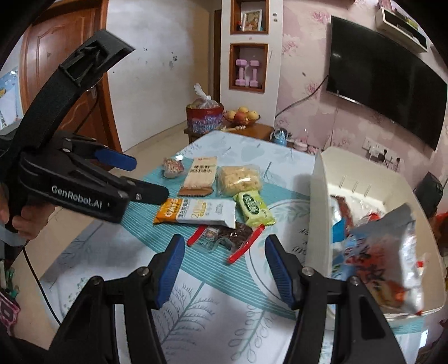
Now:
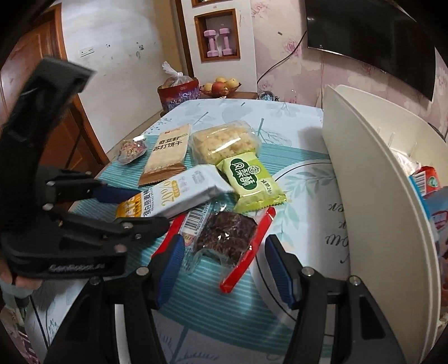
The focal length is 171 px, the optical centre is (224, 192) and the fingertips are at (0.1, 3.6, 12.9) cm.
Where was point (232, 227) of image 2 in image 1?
[239, 230]
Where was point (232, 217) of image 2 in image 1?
[240, 225]
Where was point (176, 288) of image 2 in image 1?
[198, 258]
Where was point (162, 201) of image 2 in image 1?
[192, 213]
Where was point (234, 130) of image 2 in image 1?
[248, 173]
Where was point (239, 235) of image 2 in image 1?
[242, 234]
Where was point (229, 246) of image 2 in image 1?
[236, 239]
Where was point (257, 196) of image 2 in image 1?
[258, 219]
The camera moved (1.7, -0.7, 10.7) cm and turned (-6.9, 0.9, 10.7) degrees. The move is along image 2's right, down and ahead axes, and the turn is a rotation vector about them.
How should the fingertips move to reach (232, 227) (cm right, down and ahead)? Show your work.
In image 1: (239, 230)
Lens distortion: small
With the camera's turn undone = (239, 230) rotated by (6.9, -0.9, -10.7) degrees = (241, 206)
Parallax in y = 206 - 227 = -21 px
Pixels from centre = 206 - 192 = 14 px
Depth = (focal length · move down - pixels from centre · move ahead) / parallax = (171 · (-0.7) - 14 · 10.7) / (-21) = (-119.7 - 149.8) / (-21) = -269.5 / (-21) = 12.8 cm
Right of the camera = (x - centre x) · depth / focal length = (232 - 224) · 12.8 / 171 = 0.6 cm
Down from the camera = (y - centre y) · depth / focal length = (227 - 192) · 12.8 / 171 = 2.6 cm
From the fingertips = (right, down, depth) - fingertips = (0.6, 2.6, 12.8) - (0.1, 3.6, 12.9) = (0.5, -1.0, -0.1) cm
Between the fingers? yes
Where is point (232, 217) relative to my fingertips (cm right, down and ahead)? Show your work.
In image 1: (240, 225)
Lens distortion: small
With the camera's turn undone = (240, 225) rotated by (6.9, -0.9, -10.7) degrees = (241, 201)
Parallax in y = 201 - 217 = -16 px
Pixels from centre = 201 - 192 = 9 px
Depth = (focal length · move down - pixels from centre · move ahead) / parallax = (171 · (-0.7) - 9 · 10.7) / (-16) = (-119.7 - 96.3) / (-16) = -216 / (-16) = 13.5 cm
Right of the camera = (x - centre x) · depth / focal length = (232 - 224) · 13.5 / 171 = 0.6 cm
Down from the camera = (y - centre y) · depth / focal length = (217 - 192) · 13.5 / 171 = 2.0 cm
From the fingertips = (right, down, depth) - fingertips = (0.6, 2.0, 13.5) - (0.1, 3.6, 12.9) = (0.5, -1.6, 0.6) cm
Between the fingers? maybe
